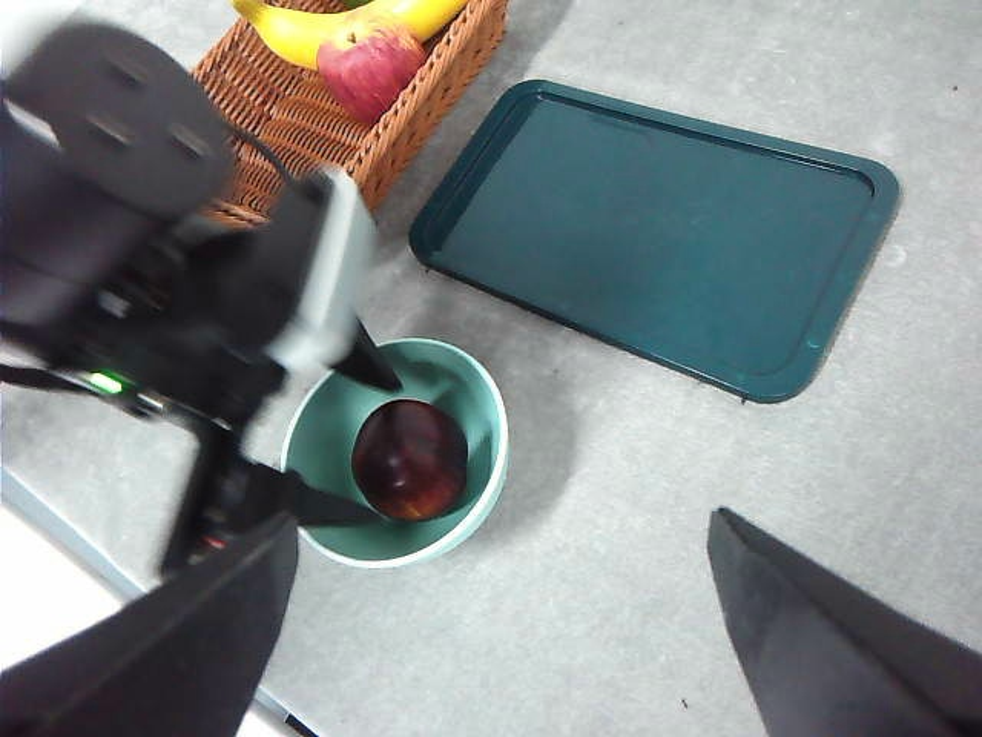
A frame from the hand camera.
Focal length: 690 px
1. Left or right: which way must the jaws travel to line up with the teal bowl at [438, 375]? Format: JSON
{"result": "left"}
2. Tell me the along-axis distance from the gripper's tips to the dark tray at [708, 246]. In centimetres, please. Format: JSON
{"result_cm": 29.9}
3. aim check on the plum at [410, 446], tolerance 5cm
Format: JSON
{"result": false}
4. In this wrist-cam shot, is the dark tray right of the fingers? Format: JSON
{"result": true}
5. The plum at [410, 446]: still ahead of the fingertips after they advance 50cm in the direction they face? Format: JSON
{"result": false}
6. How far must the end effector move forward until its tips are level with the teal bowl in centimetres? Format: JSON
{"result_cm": 25.2}
